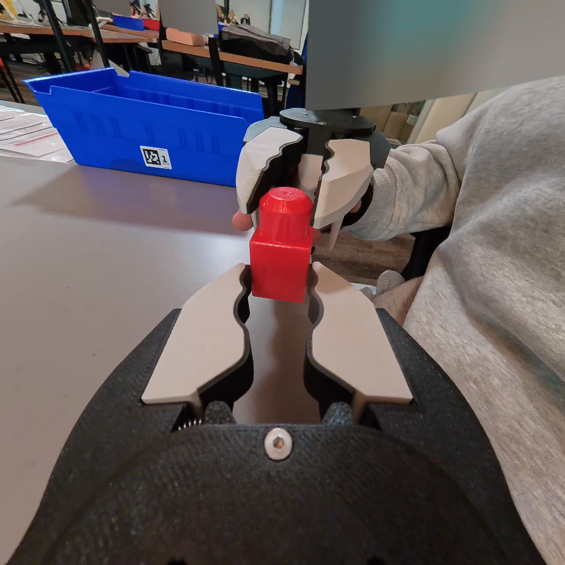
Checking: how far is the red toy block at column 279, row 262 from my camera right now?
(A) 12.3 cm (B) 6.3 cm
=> (A) 12.3 cm
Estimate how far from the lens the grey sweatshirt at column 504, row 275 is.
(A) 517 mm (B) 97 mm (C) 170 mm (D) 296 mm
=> (C) 170 mm
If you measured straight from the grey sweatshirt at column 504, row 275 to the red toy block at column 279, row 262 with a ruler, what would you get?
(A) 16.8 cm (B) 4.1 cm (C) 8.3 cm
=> (A) 16.8 cm
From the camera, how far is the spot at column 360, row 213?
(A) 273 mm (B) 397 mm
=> (A) 273 mm
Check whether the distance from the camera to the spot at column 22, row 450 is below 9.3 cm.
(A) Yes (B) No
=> (B) No
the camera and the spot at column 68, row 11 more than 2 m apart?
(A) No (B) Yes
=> (B) Yes
